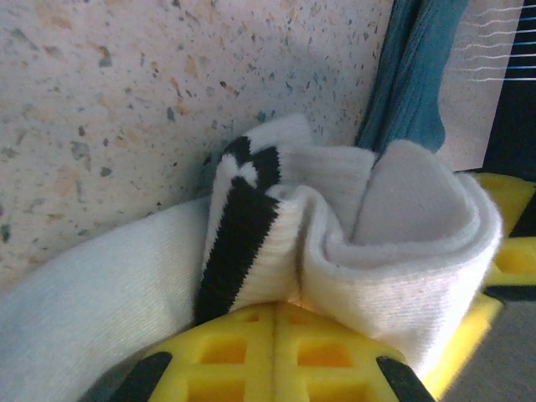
Input: The white sock seen at (394, 252): lateral and vertical shift needed to align the TCP?
A: left 2.3 cm, down 3.6 cm
B: right 2.3 cm, up 3.6 cm
C: left 2.3 cm, up 3.6 cm
D: right 2.3 cm, down 3.6 cm
Output: B: right 2.3 cm, up 3.6 cm
